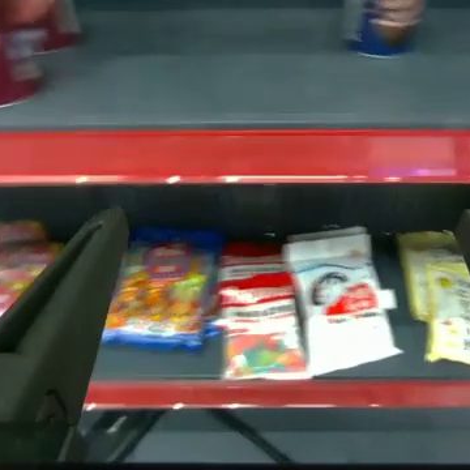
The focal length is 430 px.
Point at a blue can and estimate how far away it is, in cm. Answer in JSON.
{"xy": [381, 20], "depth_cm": 40.1}
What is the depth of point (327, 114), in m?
0.337
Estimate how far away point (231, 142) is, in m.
0.329
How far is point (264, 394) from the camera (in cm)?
63.3
